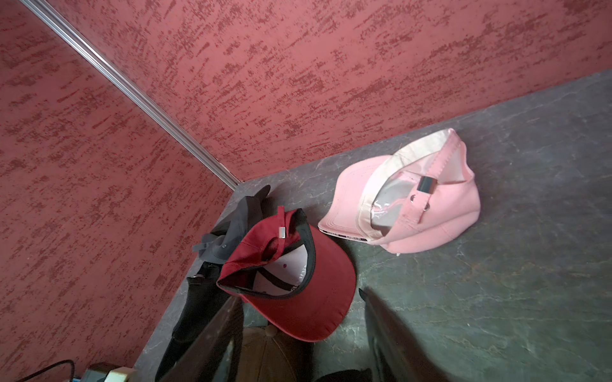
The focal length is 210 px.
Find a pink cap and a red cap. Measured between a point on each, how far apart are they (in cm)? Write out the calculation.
Pink cap: pixel (431, 215), depth ≈ 26.5 cm
Red cap: pixel (298, 291), depth ≈ 36.3 cm
Difference in the image plane ≈ 21.2 cm
Depth difference = 36.3 − 26.5 = 9.8 cm
Total distance = √(difference in the image plane² + depth difference²) = √(21.2² + 9.8²) = 23.4 cm
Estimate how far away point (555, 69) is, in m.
0.336
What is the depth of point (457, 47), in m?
0.353
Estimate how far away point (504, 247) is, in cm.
26.7
